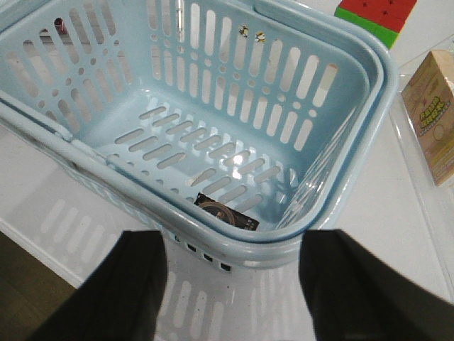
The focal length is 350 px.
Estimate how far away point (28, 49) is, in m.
0.32
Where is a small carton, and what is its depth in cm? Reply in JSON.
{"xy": [428, 95], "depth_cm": 45.0}
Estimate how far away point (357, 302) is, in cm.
8.2
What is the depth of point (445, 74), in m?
0.42
